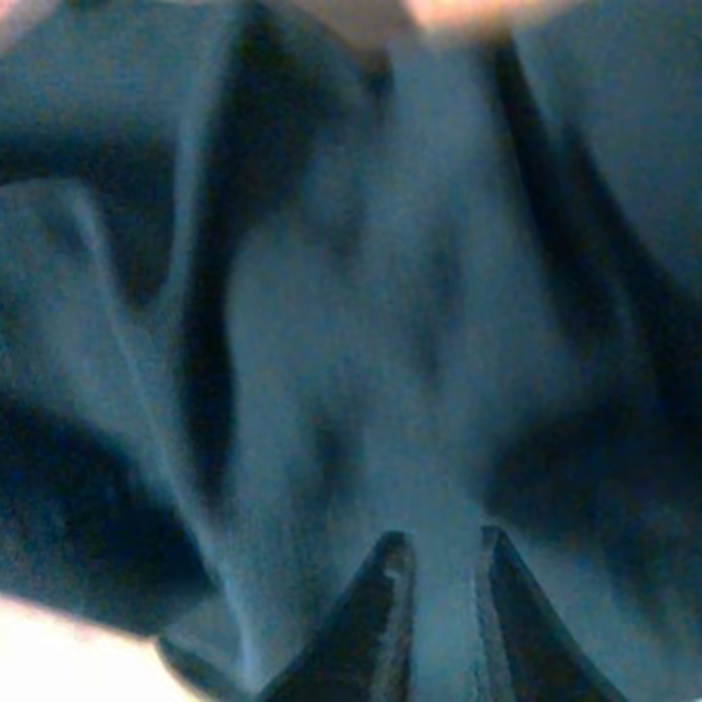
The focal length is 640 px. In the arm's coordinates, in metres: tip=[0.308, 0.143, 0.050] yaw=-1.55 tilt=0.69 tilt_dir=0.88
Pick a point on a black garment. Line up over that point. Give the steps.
Black garment: at (601, 289)
Going straight down, the gripper lands at: (510, 541)
Error right in the image ≈ 0.015 m
Error up in the image ≈ 0.046 m
Image right, in the arm's axes = (cos(yaw), sin(yaw)) = (cos(-1.55), sin(-1.55)) = (0.021, -1.000)
Image up, in the arm's axes = (-sin(yaw), cos(yaw)) = (1.000, 0.021)
Move = error right * image right + error up * image up = 0.015 * (0.021, -1.000) + 0.046 * (1.000, 0.021) = (0.046, -0.014) m
Goal = tip + move = (0.308, 0.143) + (0.046, -0.014) = (0.354, 0.129) m
Distance to move = sqrt(0.046^2 + (-0.014)^2) = 0.048 m
Lined up before the move (within 0.02 m)? 0.048 >= 0.02, so no
